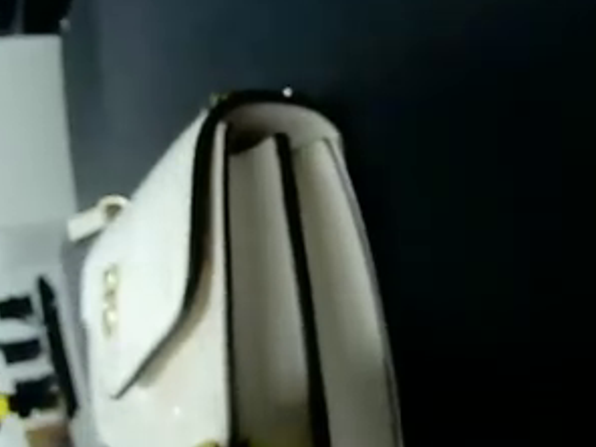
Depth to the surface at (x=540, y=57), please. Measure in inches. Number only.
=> 3.3
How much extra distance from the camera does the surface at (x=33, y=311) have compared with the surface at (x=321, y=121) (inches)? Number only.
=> 68.3
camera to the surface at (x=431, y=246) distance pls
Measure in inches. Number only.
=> 4.5
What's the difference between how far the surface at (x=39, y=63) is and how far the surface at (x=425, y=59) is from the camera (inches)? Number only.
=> 17.0
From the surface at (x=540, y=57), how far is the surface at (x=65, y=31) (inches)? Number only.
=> 26.5
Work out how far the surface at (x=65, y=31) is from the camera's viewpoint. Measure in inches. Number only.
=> 21.6
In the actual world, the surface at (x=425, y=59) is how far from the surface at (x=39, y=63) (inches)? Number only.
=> 25.1
